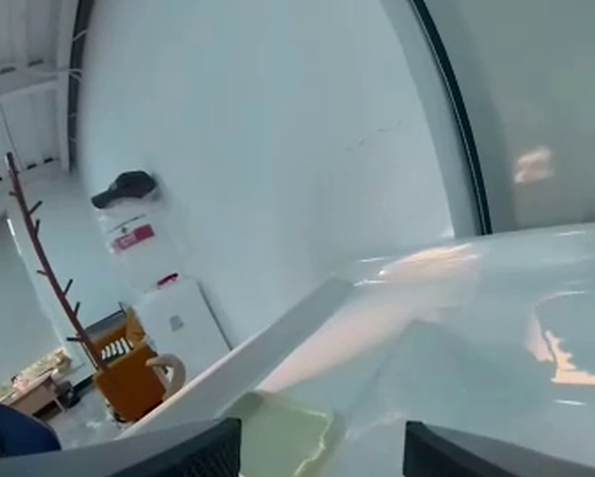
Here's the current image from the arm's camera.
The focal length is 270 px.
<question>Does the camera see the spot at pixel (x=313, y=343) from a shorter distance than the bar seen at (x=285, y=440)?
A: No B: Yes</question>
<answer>A</answer>
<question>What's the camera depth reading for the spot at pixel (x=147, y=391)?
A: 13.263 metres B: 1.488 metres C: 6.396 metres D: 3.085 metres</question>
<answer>B</answer>
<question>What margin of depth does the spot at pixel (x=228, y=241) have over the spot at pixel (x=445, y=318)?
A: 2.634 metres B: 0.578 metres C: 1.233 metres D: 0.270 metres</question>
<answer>B</answer>
